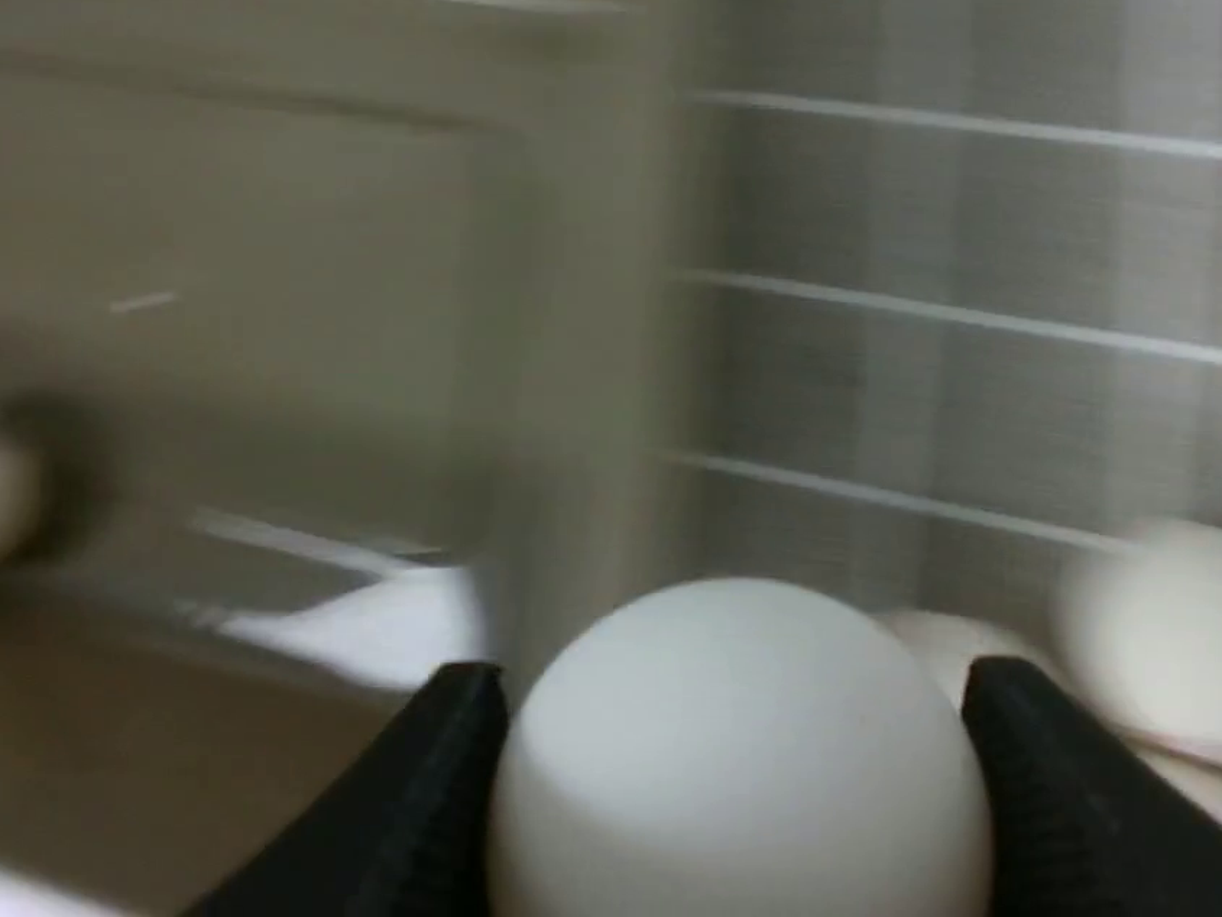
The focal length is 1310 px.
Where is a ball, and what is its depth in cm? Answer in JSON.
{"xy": [739, 770], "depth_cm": 8.9}
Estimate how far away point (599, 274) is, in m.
0.287
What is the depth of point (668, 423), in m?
0.282
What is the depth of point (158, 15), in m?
0.318
